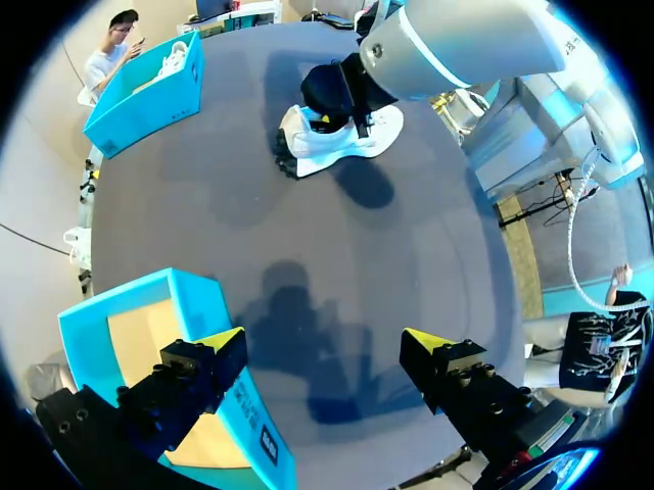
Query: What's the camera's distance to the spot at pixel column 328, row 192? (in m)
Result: 0.372m
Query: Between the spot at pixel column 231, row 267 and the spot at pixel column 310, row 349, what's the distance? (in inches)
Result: 7.0in
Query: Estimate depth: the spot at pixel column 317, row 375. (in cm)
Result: 30.2cm
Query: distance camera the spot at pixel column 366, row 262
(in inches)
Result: 13.9in
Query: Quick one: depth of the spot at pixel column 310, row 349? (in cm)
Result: 31.0cm
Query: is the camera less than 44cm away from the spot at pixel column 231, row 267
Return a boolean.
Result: True
